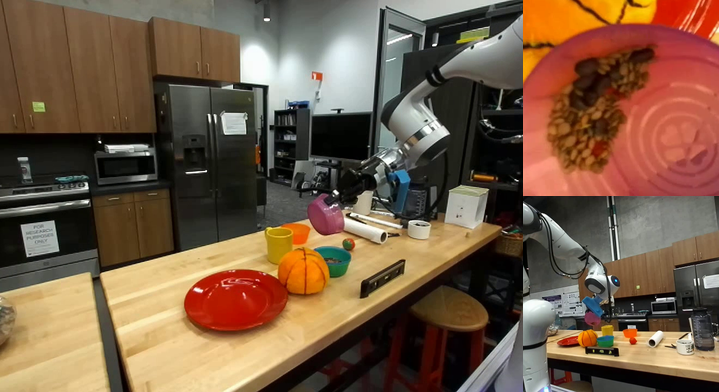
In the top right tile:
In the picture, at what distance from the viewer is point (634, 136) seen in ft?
0.66

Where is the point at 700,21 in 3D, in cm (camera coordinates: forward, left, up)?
(54.5, -9.9, 9.7)

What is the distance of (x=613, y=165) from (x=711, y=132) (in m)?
0.05

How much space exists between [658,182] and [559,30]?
101 mm

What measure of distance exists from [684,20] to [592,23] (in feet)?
0.96

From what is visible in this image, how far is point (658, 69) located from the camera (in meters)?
0.19

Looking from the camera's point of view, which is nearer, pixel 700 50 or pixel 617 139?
pixel 700 50

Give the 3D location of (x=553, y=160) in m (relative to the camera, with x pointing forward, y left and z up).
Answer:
(0.206, 0.029, -0.028)

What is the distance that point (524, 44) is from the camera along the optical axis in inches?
9.81

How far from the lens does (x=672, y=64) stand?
191 mm

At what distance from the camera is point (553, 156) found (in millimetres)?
206

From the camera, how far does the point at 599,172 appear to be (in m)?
0.21

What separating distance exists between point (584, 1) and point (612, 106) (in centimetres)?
7.7

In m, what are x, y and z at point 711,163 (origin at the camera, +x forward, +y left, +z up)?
(0.191, -0.040, -0.030)

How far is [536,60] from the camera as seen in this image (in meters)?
0.26

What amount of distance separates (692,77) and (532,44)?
9.9 cm

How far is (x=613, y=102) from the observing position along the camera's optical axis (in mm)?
199

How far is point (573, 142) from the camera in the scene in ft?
0.67

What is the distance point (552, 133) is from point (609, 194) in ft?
0.12
